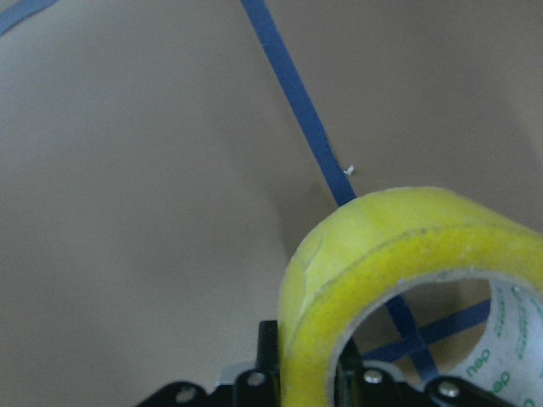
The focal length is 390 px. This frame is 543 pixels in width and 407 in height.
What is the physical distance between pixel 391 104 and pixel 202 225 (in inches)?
4.38

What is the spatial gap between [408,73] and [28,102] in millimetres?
192

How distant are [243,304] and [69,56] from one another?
0.508 feet

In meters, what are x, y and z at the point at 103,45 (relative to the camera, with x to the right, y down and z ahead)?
(-0.086, -0.078, 0.196)

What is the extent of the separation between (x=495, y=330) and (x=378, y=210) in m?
0.087

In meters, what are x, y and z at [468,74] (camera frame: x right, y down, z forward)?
(0.090, -0.059, 0.183)

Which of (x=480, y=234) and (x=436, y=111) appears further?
(x=436, y=111)

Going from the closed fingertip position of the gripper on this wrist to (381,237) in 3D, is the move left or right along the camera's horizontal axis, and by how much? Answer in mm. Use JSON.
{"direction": "right", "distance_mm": 22}

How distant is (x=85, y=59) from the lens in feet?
0.648

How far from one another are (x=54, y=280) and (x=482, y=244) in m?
0.209

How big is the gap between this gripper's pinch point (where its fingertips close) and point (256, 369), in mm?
46

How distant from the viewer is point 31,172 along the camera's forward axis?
0.207 meters

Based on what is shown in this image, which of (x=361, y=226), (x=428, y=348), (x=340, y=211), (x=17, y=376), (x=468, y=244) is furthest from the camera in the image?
(x=17, y=376)

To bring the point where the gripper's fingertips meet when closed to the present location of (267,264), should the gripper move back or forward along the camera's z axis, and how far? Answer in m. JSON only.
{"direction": "forward", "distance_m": 0.042}

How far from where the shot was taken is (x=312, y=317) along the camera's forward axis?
0.120 metres

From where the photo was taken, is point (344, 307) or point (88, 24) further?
point (88, 24)

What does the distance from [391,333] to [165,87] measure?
169mm

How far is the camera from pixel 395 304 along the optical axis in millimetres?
198

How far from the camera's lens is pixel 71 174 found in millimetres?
205

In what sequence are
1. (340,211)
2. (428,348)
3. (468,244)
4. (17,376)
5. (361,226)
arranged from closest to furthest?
(468,244)
(361,226)
(340,211)
(428,348)
(17,376)

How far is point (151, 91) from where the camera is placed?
196 mm

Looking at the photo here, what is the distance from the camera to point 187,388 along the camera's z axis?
10.6cm

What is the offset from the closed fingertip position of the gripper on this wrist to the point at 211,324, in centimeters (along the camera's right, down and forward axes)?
(-4.5, 0.6, 4.9)

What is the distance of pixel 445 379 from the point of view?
109 mm

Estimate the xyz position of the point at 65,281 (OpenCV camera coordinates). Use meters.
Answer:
(-0.115, 0.044, 0.213)

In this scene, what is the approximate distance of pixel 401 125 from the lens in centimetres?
18.8
